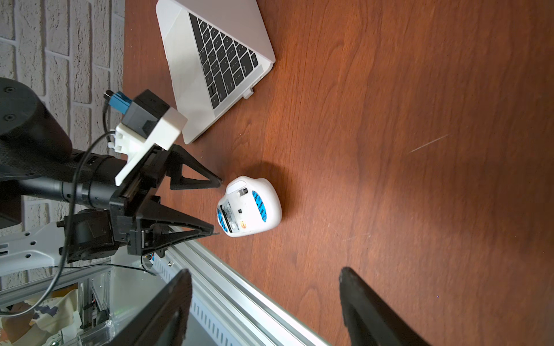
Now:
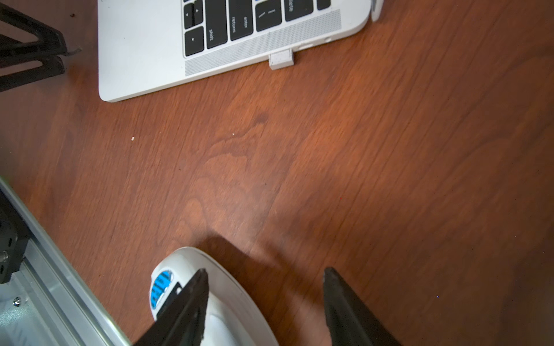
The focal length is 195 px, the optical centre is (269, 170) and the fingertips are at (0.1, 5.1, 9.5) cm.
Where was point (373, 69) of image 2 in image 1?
[283, 80]
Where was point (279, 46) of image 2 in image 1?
[245, 88]
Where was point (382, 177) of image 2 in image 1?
[298, 124]
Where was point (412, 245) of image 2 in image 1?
[317, 148]
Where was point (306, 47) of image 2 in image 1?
[255, 83]
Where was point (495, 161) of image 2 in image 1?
[335, 96]
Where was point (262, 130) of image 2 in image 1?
[250, 127]
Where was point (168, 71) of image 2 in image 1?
[208, 119]
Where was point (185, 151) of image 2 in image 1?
[224, 152]
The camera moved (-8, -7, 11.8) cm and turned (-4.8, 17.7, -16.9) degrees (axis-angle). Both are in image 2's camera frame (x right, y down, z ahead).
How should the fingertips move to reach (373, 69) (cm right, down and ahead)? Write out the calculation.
In image 1: (283, 80)
Lens distortion: small
With the camera's turn undone = (283, 80) rotated by (4.8, -17.7, 16.9) degrees = (252, 58)
Parallax in x = 252 - 373 = -121 px
Pixels from centre = 252 - 269 = -17 px
Depth = (focal length × move right - pixels from centre × move ahead) / parallax = (195 × (-8) - (-17) × 11.8) / (-121) = (-1560 - (-200.6)) / (-121) = -1359.4 / (-121) = 11.2 cm
Right of the camera ≈ 6.0 cm
Down from the camera ≈ -5.4 cm
From the fingertips = (right, down, depth) - fingertips = (6.0, -5.4, 11.2) - (0.1, 5.1, 9.5) = (5.9, -10.5, 1.7) cm
Between the fingers? no
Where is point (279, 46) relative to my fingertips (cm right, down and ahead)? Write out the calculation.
In image 1: (245, 88)
Lens distortion: small
With the camera's turn undone = (245, 88) rotated by (4.8, -17.7, 16.9) degrees = (209, 48)
Parallax in x = 209 - 279 = -70 px
Pixels from centre = 209 - 269 = -60 px
Depth = (focal length × move right - pixels from centre × move ahead) / parallax = (195 × (-8) - (-60) × 11.8) / (-70) = (-1560 - (-708)) / (-70) = -852 / (-70) = 12.2 cm
Right of the camera ≈ 0.7 cm
Down from the camera ≈ -7.3 cm
From the fingertips = (right, down, depth) - fingertips = (0.7, -7.3, 12.2) - (0.1, 5.1, 9.5) = (0.6, -12.4, 2.7) cm
Between the fingers? no
